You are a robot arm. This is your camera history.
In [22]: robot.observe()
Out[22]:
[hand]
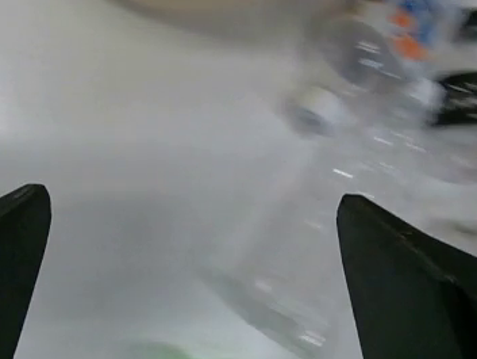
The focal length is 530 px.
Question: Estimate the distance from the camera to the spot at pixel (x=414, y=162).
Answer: About 17.1 inches

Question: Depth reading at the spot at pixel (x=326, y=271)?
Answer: About 15.7 inches

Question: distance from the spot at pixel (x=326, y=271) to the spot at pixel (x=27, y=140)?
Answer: About 9.0 inches

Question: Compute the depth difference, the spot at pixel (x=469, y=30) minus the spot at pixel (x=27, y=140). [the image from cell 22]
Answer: About 4.9 inches

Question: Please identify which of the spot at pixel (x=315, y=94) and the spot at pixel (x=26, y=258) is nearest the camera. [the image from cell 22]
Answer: The spot at pixel (x=26, y=258)

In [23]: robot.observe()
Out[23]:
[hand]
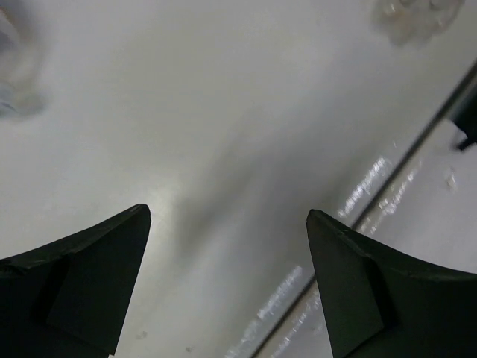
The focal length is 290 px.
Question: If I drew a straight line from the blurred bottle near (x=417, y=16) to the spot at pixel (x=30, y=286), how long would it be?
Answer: About 13.7 inches

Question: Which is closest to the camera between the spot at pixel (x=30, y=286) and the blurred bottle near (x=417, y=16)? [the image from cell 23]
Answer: The spot at pixel (x=30, y=286)

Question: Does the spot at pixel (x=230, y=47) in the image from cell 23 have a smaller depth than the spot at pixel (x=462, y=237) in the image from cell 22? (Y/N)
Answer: Y

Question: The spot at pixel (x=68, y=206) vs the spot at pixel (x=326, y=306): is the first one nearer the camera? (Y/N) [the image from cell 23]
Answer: N

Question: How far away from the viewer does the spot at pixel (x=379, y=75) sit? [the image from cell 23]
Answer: About 10.5 inches

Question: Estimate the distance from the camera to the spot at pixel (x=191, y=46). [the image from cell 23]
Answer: About 10.0 inches

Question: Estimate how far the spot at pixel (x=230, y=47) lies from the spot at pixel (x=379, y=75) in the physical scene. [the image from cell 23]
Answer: About 5.5 inches

